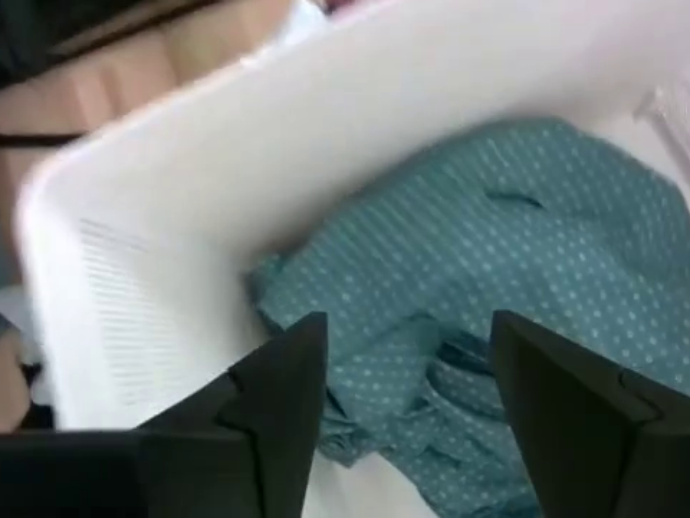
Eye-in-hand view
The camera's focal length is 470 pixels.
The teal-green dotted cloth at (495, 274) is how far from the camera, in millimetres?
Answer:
around 228 millimetres
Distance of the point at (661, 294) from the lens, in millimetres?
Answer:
around 230 millimetres
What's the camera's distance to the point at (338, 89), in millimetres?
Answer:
around 199 millimetres
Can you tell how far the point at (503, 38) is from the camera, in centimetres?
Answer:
around 20.4 centimetres
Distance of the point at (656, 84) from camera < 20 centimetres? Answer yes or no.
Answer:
no
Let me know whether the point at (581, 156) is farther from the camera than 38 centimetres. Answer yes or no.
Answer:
no
